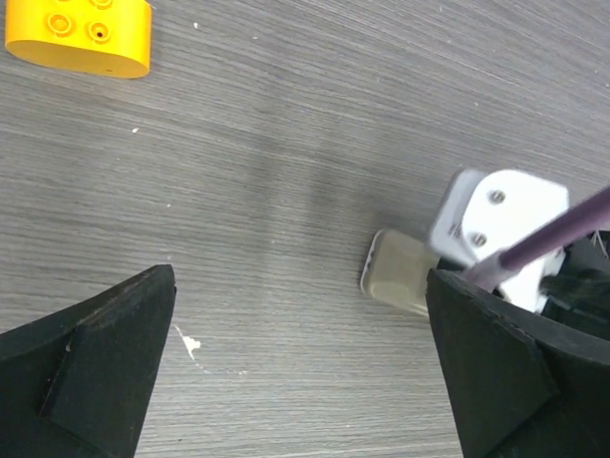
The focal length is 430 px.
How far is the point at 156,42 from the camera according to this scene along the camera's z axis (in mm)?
244

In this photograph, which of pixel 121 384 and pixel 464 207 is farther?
pixel 464 207

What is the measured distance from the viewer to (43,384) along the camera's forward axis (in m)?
0.08

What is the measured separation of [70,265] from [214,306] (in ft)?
0.27

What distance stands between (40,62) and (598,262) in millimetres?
306

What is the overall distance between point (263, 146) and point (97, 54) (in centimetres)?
10.5

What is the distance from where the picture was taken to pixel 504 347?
0.09 meters

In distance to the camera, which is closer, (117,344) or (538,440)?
(538,440)

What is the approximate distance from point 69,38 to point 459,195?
18.7cm

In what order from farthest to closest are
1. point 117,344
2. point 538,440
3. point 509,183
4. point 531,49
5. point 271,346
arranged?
1. point 531,49
2. point 271,346
3. point 509,183
4. point 117,344
5. point 538,440

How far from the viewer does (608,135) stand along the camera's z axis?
0.42 m

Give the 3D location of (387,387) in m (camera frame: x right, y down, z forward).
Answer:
(0.061, 0.117, 0.317)

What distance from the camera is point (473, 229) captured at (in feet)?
0.57

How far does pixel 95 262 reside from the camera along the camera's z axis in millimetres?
234

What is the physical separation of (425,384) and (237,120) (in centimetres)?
24.0

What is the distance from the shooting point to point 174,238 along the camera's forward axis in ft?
0.82

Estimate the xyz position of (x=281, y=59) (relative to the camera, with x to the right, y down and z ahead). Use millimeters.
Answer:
(-15, -109, 276)

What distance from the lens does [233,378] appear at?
26.8cm

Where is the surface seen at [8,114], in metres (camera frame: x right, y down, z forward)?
(-0.150, -0.058, 0.215)

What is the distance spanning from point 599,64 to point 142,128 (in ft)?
1.40

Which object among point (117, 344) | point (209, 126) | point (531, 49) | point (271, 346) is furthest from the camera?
point (531, 49)

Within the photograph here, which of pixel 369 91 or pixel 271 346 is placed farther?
pixel 369 91

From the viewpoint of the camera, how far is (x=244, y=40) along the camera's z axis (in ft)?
0.87
